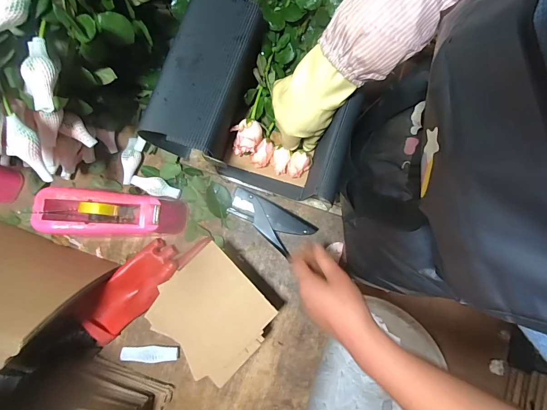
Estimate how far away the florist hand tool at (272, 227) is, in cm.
55.9
